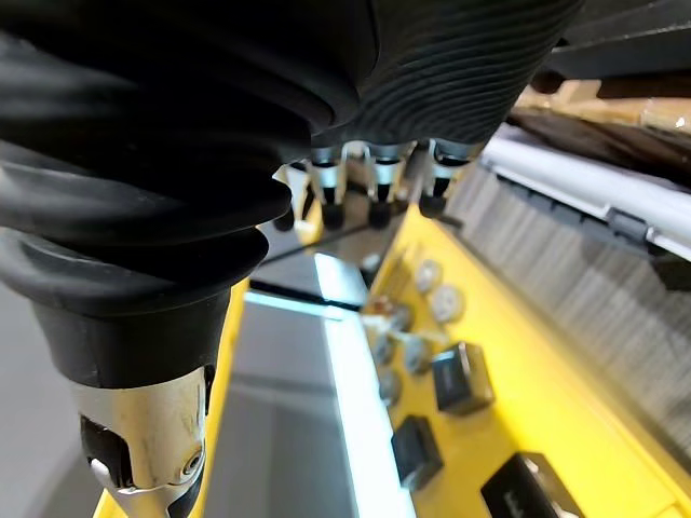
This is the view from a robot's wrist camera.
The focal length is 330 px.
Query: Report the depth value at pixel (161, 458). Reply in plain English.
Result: Estimated at 8.1cm.
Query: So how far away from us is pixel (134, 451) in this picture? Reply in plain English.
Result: The depth is 7.5cm.
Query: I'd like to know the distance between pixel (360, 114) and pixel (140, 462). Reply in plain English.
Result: The distance is about 10.5cm.
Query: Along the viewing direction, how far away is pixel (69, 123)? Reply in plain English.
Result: The depth is 3.9cm.
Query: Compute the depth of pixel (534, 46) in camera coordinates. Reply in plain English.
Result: Close to 7.0cm.
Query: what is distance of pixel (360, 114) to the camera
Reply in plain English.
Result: The camera is 8.8cm from pixel (360, 114).
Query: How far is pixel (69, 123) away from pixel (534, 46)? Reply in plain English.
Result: 8.8cm or so.
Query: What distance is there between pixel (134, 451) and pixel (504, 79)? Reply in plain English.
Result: I get 12.6cm.
